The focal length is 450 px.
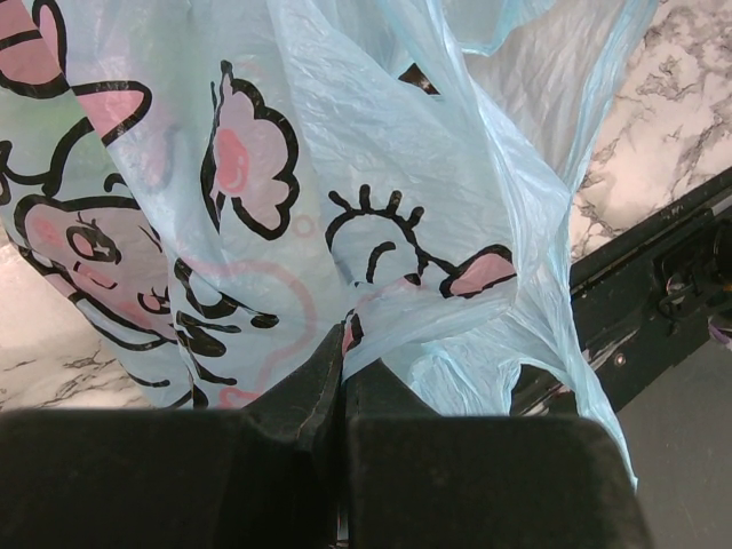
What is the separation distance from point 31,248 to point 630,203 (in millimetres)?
460

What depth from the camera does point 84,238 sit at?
0.740ft

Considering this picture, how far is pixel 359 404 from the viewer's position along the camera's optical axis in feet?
0.270

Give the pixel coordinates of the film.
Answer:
(343,207)

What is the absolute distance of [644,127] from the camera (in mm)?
418

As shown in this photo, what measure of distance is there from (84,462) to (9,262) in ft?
0.825

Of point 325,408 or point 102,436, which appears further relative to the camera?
point 325,408

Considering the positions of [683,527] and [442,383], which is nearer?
[442,383]

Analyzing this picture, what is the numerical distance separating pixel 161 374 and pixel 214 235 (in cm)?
12.0

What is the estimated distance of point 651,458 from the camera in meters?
0.443

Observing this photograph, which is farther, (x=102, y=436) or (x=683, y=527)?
(x=683, y=527)

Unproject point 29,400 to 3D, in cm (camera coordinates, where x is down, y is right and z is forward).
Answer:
(6.3, -17.6, 22.9)

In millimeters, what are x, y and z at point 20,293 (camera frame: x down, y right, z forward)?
(7, -178, 225)

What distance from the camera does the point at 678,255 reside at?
439 millimetres

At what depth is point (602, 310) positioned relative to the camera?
1.332 feet

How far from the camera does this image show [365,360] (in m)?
0.109

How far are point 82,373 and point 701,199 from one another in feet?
1.846

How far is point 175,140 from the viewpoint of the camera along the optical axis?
16.1 cm
